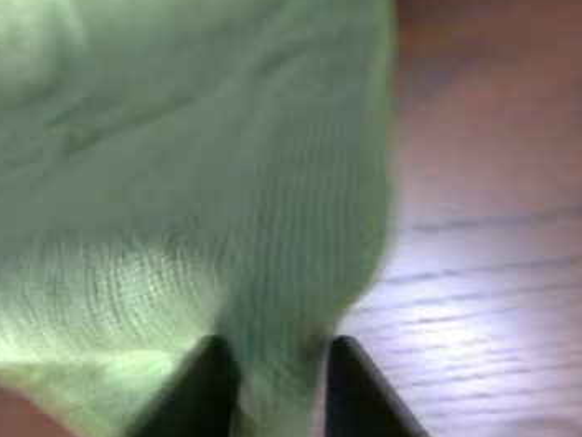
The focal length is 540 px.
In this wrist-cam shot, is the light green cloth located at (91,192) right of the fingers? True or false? false
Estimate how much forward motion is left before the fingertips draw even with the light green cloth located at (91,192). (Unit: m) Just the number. 0.119
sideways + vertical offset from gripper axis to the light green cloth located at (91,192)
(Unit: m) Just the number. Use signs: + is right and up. [-0.074, -0.021]
